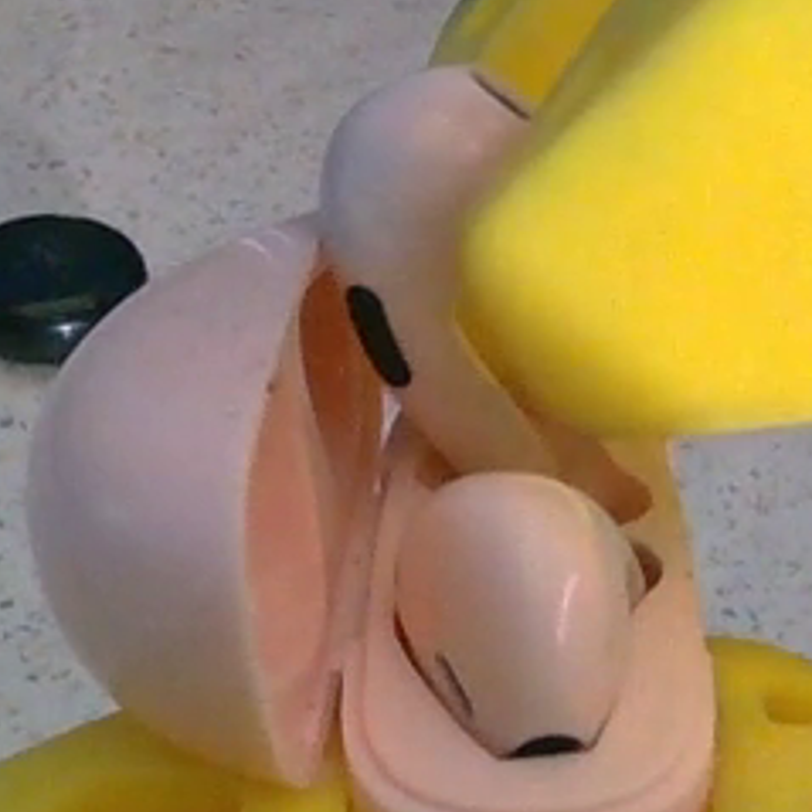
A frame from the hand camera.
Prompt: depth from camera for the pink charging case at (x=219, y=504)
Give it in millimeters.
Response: 62 millimeters.

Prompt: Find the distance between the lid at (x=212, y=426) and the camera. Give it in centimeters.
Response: 6.5 centimeters.

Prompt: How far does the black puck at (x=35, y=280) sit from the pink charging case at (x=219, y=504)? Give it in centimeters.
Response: 28.7 centimeters.

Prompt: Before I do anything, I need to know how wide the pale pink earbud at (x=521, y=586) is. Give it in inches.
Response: 0.5 inches.

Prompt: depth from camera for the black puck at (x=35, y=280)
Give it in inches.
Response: 12.9 inches.

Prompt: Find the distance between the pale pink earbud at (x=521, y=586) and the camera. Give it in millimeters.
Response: 66 millimeters.

